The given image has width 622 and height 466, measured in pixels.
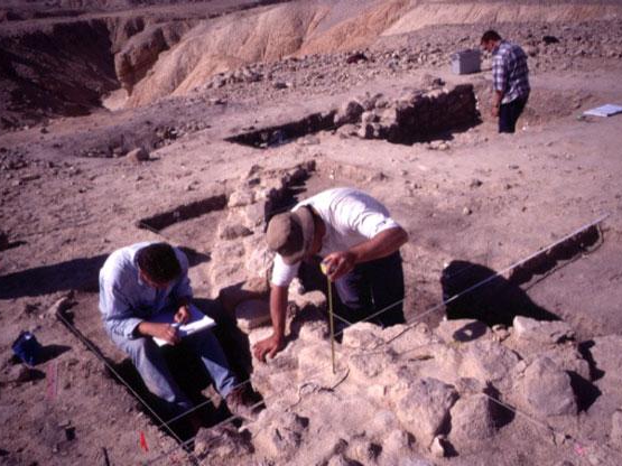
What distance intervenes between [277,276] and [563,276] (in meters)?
2.90

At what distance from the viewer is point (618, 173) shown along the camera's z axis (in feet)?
20.2

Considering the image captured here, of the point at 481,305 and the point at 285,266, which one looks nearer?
the point at 285,266

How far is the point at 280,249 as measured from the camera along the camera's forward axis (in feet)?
10.0

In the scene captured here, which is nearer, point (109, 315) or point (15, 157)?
point (109, 315)

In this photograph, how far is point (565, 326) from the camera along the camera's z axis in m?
3.22

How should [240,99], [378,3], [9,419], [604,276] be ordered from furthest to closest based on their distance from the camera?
1. [378,3]
2. [240,99]
3. [604,276]
4. [9,419]

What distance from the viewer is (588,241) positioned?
5.00 metres

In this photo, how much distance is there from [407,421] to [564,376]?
882 mm

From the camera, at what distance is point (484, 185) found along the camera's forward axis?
247 inches

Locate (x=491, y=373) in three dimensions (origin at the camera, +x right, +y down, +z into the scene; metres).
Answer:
(1.03, 0.80, 2.88)

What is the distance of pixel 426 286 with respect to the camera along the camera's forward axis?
16.5 ft

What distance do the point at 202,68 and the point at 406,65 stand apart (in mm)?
15647

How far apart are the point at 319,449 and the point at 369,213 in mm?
1497

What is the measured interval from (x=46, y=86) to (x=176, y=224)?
18.6 meters

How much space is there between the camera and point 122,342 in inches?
145

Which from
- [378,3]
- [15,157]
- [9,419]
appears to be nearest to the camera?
[9,419]

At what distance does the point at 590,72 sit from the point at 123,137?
9692mm

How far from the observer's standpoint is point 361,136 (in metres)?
8.83

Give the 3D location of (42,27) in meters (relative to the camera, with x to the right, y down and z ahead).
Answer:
(-14.25, -10.90, 26.88)

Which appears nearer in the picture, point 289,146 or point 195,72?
point 289,146

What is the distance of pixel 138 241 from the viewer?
18.1ft

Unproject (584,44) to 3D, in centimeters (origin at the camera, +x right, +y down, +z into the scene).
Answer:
(681, -470, 1259)
